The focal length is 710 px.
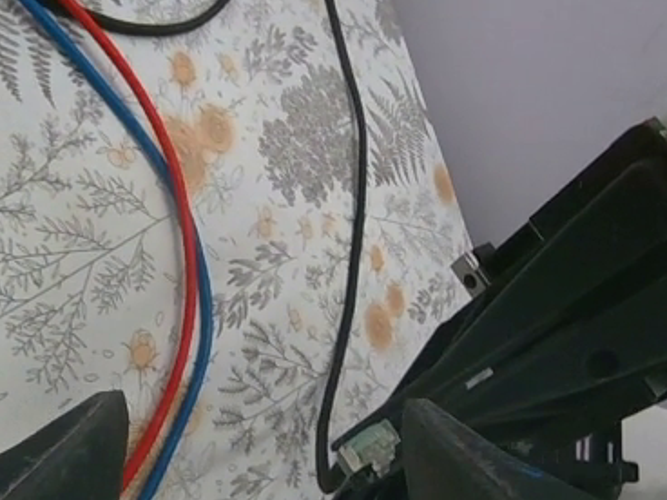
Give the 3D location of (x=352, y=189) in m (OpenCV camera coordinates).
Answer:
(0.014, -0.046, 0.558)

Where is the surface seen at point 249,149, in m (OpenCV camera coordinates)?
(-0.054, -0.063, 0.457)

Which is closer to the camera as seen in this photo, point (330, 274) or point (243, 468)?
point (243, 468)

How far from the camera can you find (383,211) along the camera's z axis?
595 mm

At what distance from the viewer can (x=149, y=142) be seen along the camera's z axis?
377 mm

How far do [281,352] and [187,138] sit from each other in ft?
0.46

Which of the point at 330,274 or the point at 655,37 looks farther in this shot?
the point at 655,37

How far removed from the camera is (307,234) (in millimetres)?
491

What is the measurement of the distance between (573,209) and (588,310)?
1.34 inches

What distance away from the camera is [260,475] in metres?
0.40

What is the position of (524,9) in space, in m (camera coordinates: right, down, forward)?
(0.174, -0.218, 0.694)

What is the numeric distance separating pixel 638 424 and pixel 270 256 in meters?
0.26

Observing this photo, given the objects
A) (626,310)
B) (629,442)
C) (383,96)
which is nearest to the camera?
(626,310)

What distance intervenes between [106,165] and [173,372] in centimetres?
10.9

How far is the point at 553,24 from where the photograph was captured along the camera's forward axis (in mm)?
689

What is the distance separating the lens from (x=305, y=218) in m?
0.49

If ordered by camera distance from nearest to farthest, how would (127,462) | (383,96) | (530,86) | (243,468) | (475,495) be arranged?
(475,495) < (127,462) < (243,468) < (383,96) < (530,86)

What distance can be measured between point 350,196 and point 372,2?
21.1 cm

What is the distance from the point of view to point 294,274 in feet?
1.54

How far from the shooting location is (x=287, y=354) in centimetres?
44.3

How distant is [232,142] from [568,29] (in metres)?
0.39

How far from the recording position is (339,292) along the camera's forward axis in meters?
0.51
